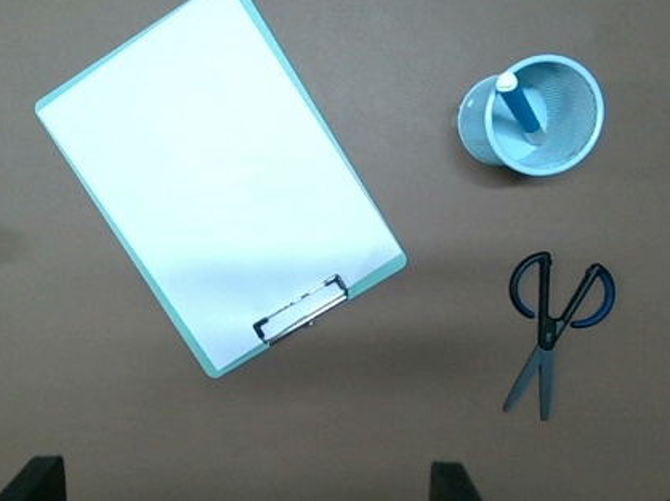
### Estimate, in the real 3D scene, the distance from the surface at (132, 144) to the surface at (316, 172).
17.2 cm

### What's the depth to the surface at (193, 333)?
58.8 cm

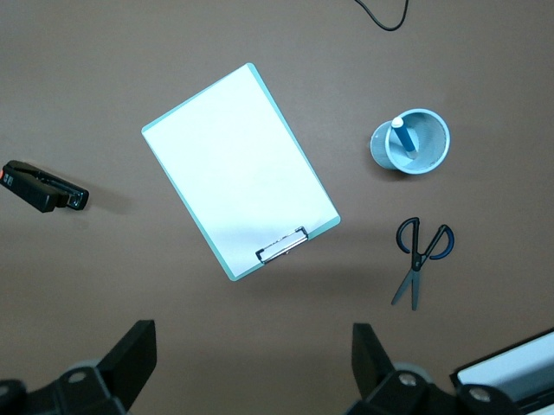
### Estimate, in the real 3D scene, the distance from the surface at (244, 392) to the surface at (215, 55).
59.8 cm

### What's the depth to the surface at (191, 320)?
60.5 cm

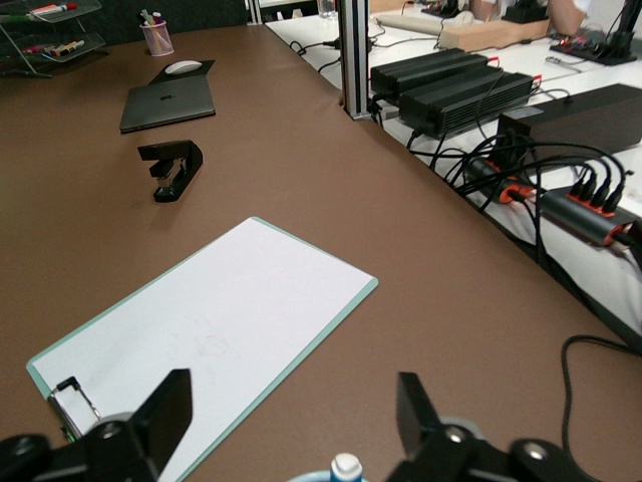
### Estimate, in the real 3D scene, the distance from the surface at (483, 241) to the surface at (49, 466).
46.4 cm

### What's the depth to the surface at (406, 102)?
74.6 cm

